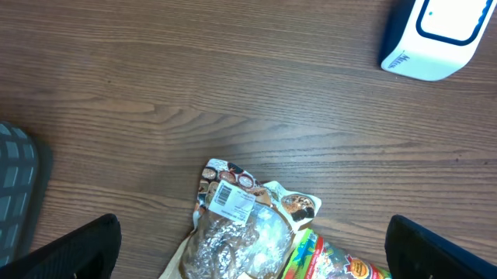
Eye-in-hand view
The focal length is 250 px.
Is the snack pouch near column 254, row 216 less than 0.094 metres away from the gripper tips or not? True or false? false
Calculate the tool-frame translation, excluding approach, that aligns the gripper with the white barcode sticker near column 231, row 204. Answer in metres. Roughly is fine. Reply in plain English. In gripper coordinates, pointing the fingers straight at the white barcode sticker near column 231, row 204 calls for a shift of 0.02 metres to the left and 0.13 metres down.
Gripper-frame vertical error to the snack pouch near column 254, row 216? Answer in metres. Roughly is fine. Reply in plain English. The up/down move of the end effector in its own frame that lines it up with the snack pouch near column 254, row 216 is 0.14 metres down.
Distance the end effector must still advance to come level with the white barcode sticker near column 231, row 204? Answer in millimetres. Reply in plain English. To be level with the white barcode sticker near column 231, row 204, the gripper must still advance 169 millimetres.
